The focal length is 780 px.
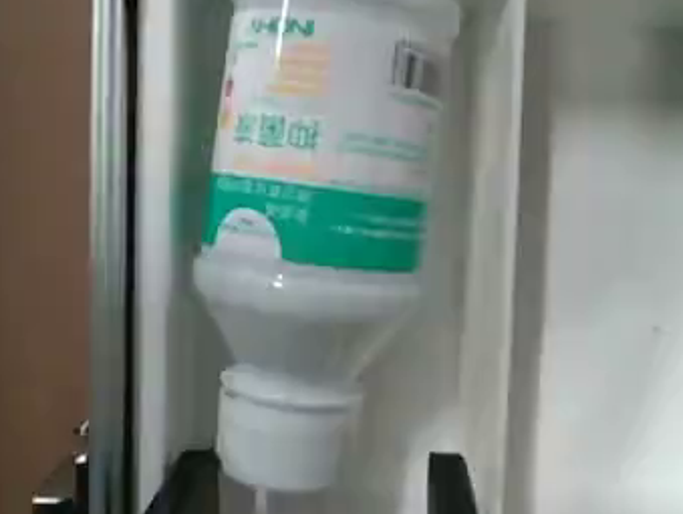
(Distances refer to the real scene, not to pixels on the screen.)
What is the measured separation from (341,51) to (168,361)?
0.066 metres

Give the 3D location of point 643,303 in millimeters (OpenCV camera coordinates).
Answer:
(74, 11, 189)

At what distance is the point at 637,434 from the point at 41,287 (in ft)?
0.609

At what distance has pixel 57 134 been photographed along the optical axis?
25.2 cm

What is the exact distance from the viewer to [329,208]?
137mm

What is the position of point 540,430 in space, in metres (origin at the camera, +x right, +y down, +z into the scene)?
(0.048, 0.042, 0.188)

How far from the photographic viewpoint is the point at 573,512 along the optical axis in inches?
7.50

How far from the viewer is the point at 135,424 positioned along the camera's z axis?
14.8 cm

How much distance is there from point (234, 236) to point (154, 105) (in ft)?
0.093

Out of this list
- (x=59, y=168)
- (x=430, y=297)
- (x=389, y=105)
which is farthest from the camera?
(x=59, y=168)

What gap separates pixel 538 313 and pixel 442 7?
79 millimetres

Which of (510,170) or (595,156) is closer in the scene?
(510,170)

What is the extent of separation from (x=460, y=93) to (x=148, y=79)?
68mm

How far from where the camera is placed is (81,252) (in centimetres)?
25.6

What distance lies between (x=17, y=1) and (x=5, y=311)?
9.9cm

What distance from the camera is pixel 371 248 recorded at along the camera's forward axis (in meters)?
0.141

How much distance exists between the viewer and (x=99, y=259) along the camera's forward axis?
0.144 metres

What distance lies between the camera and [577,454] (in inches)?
7.47

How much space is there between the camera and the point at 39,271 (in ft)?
0.840

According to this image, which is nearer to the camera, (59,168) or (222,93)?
(222,93)

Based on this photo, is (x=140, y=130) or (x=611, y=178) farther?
(x=611, y=178)

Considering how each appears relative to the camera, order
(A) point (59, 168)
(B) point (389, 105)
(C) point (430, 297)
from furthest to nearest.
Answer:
(A) point (59, 168) > (C) point (430, 297) > (B) point (389, 105)

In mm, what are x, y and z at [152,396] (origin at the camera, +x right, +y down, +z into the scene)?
(-35, 26, 148)
